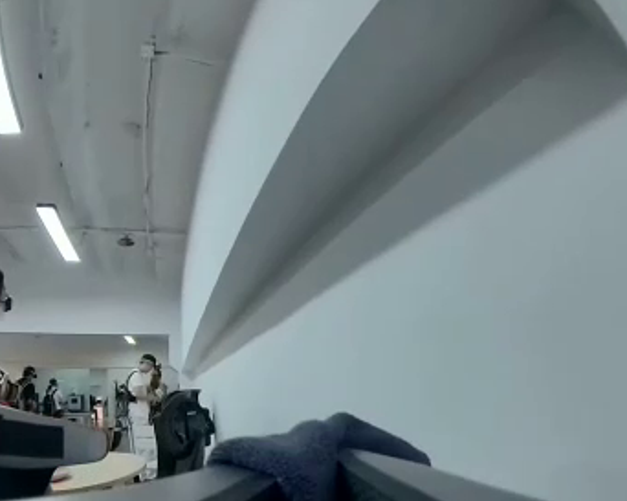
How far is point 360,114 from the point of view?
37.1 cm

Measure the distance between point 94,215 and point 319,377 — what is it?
3287 mm

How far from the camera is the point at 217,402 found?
1.694m

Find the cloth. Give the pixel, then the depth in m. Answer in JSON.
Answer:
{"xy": [303, 468], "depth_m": 0.072}

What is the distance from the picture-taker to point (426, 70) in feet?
1.014

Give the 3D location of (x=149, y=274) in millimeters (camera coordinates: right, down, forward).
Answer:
(-2544, 286, 3964)

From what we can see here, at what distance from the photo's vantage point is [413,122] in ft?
1.238

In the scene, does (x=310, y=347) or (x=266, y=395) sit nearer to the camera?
(x=310, y=347)

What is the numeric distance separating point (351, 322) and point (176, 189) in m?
2.588

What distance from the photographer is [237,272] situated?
79.3 centimetres

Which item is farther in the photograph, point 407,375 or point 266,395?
point 266,395

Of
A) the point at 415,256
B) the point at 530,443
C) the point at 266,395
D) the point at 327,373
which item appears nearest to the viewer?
the point at 530,443

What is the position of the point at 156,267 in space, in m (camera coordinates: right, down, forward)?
(-2.296, 0.170, 3.790)

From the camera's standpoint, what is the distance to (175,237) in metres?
3.227

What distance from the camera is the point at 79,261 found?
332.1 cm

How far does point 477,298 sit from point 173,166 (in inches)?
101.97

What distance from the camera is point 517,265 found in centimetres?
26.0

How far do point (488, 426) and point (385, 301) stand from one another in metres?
0.238
